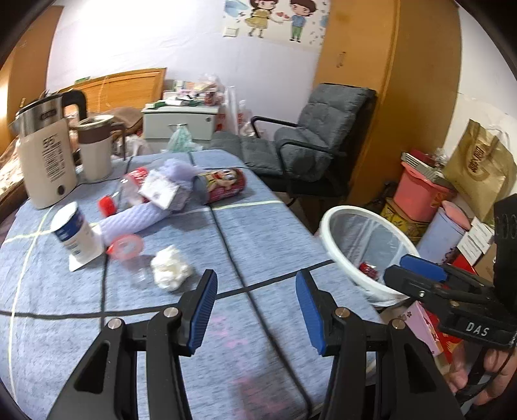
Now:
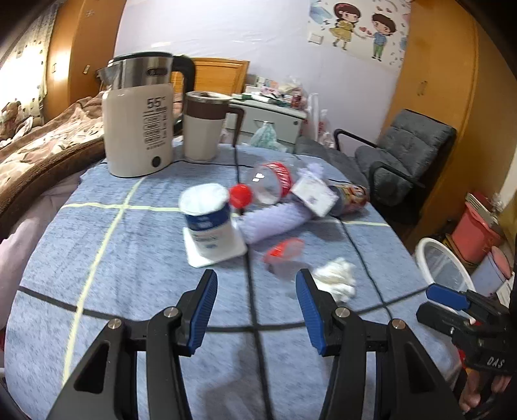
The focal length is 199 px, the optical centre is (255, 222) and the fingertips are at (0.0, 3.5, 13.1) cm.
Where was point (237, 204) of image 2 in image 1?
[105, 213]
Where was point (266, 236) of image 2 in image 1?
[118, 236]
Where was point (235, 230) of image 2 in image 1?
[96, 236]
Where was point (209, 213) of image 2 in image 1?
[62, 227]
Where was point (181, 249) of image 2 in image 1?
[66, 259]
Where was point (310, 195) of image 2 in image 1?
[155, 191]
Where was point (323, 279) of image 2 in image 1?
[158, 269]
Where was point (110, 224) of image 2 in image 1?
[28, 249]
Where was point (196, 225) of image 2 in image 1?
[59, 237]
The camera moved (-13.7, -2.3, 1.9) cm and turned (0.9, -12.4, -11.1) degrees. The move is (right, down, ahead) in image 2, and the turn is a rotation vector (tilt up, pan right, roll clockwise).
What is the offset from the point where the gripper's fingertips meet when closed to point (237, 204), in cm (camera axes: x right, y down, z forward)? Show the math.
In image 1: (105, 213)
Lens distortion: too large to triangulate
Depth by eye ~ 25.4 cm
Right of the camera = (x - centre x) * depth / focal length = (237 - 255) * 25.4 / 199 = -2.3 cm
Down from the camera = (y - centre y) * depth / focal length = (204 - 222) * 25.4 / 199 = -2.3 cm
Offset = (right, down, depth) - fingertips = (-2.3, -2.3, 25.4) - (0.0, 3.5, 13.1) = (-2.3, -5.8, 12.3) cm
Between the fingers? no
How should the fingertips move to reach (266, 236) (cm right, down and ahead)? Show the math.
In image 1: (118, 236)
Lens distortion: too large to triangulate
Depth by eye ~ 22.6 cm
Right of the camera = (x - centre x) * depth / focal length = (266 - 255) * 22.6 / 199 = 1.2 cm
Down from the camera = (y - centre y) * depth / focal length = (236 - 222) * 22.6 / 199 = 1.6 cm
Offset = (right, down, depth) - fingertips = (1.2, 1.6, 22.6) - (0.0, 3.5, 13.1) = (1.2, -1.9, 9.5) cm
Between the fingers? no
